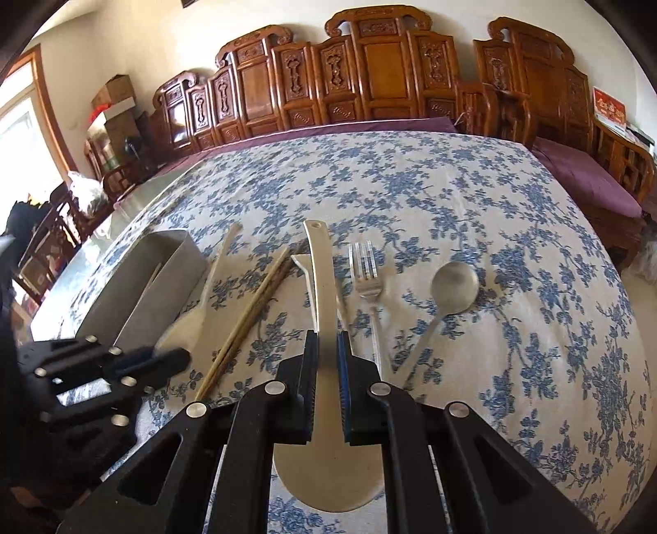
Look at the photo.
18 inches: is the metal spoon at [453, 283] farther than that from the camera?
nope
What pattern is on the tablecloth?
Blue floral print
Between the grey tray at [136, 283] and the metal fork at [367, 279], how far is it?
12.8 inches
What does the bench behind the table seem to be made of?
Carved wood
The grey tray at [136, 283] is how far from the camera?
11.6 inches
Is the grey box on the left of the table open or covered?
Open
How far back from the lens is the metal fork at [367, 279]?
9.4 inches
